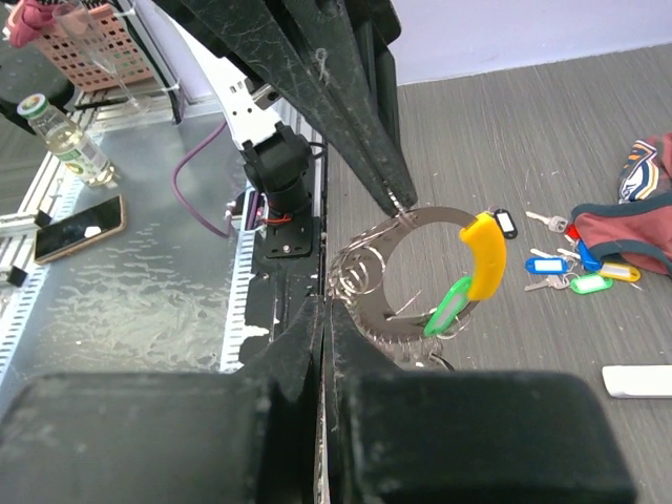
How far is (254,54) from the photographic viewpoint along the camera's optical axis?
144mm

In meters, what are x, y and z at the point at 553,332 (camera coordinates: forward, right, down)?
(0.474, 0.259, 0.088)

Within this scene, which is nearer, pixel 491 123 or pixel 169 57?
pixel 491 123

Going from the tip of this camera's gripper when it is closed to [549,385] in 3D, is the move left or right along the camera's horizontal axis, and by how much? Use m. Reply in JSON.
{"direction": "right", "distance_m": 0.021}

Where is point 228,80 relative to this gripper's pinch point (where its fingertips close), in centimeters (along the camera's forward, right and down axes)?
(32.7, -11.6, -22.3)

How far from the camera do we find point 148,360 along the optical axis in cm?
55.7

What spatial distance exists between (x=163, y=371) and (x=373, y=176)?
1.599 feet

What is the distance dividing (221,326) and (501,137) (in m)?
0.51

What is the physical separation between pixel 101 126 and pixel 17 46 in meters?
0.19

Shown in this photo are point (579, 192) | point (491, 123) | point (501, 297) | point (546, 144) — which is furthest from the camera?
point (491, 123)

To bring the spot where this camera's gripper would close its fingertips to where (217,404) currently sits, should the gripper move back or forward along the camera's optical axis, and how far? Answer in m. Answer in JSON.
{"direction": "back", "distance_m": 0.116}

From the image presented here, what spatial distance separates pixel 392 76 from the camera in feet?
0.62

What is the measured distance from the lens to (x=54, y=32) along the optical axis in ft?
2.62

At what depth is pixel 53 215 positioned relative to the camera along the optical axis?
74.9 cm

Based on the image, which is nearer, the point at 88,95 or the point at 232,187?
the point at 232,187

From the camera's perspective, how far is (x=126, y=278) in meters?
0.64

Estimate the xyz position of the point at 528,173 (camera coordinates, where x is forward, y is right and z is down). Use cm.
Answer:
(59.4, 28.7, -12.0)

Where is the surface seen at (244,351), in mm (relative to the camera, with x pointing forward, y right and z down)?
(536, -112, 123)

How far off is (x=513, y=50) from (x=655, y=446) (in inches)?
25.72

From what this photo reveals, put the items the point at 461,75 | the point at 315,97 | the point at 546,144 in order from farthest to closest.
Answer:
the point at 461,75
the point at 546,144
the point at 315,97

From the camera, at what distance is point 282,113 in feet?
2.49

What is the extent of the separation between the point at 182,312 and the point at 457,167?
1.508 feet

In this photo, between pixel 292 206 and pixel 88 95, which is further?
pixel 88 95

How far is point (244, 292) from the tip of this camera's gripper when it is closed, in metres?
0.45

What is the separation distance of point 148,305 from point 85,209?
0.26 meters

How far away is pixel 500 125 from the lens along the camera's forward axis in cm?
65.4

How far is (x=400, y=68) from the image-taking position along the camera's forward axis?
767mm
